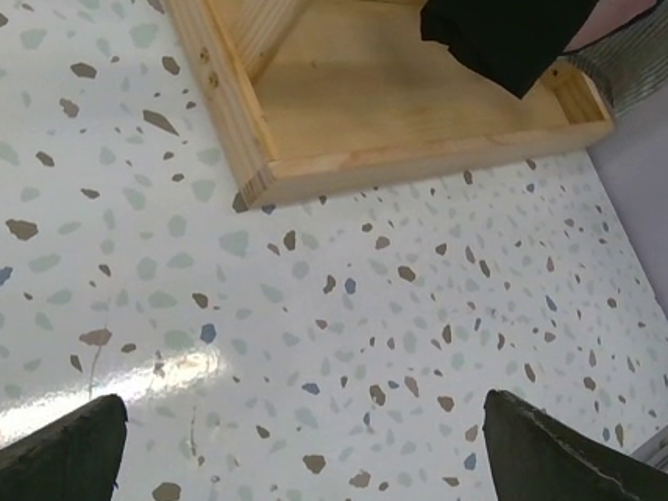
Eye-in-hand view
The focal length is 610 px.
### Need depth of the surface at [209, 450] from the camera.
About 41.9 centimetres.

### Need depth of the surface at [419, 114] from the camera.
About 69.0 centimetres.

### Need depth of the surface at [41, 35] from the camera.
About 48.1 centimetres.

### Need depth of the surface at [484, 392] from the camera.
About 58.2 centimetres.

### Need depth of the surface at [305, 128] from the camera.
About 58.7 centimetres.

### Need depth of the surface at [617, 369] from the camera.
About 71.5 centimetres.

